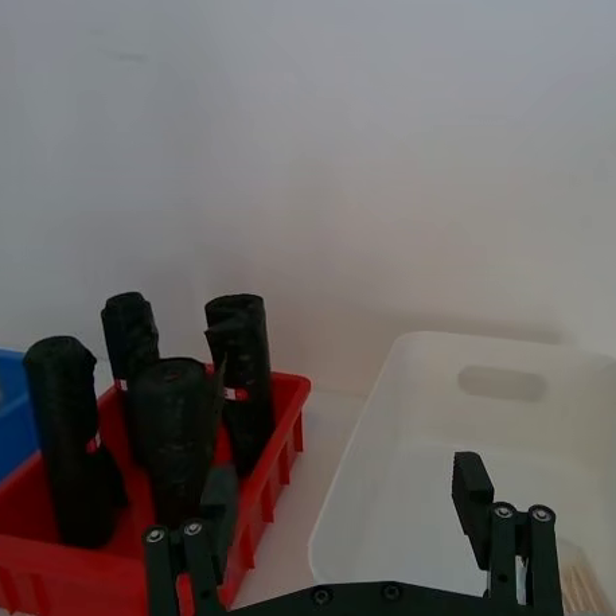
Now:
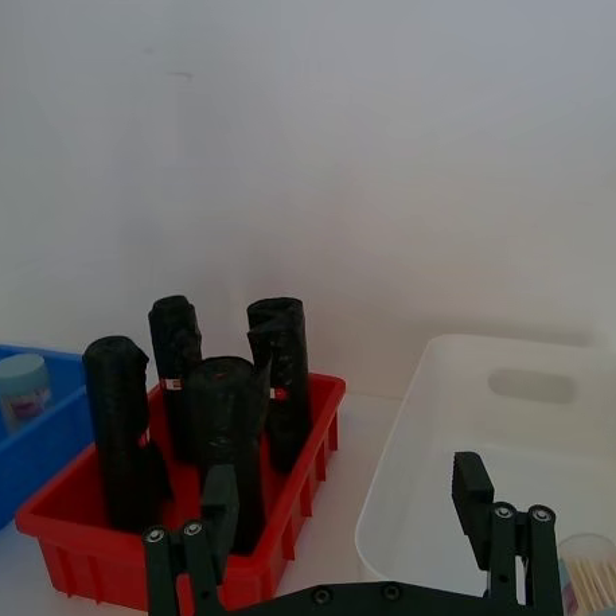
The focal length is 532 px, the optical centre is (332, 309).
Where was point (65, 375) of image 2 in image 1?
[15, 376]
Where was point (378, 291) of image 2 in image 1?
[346, 286]
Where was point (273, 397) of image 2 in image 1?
[233, 398]
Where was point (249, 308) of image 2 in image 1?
[207, 306]
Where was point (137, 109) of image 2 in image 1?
[93, 95]
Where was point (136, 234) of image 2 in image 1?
[94, 227]
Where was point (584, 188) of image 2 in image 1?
[554, 182]
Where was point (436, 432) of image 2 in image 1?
[404, 431]
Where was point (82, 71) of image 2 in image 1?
[33, 54]
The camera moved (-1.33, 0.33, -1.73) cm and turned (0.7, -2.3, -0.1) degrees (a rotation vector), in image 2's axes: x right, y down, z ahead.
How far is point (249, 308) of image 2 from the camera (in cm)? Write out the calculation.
In image 1: (207, 306)
Lens distortion: small
Corrected for the turn = (207, 306) rotated by (-0.7, 2.3, 0.1) degrees = (229, 312)
Parallax in x = 229 - 249 = -20 px
Pixels from centre = 229 - 332 = -103 px
Depth = (focal length * move right - pixels from centre * move ahead) / parallax = (532 * (-1.33) - (-103) * (-1.73)) / (-20) = (-707.56 - 178.19) / (-20) = -885.75 / (-20) = 44.3 cm
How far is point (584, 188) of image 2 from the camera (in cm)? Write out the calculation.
In image 1: (554, 182)
Lens distortion: small
Corrected for the turn = (554, 182) rotated by (-0.7, 2.3, 0.1) degrees = (579, 187)
Parallax in x = 579 - 584 = -5 px, too small to triangulate
Depth ~ 48.2 cm
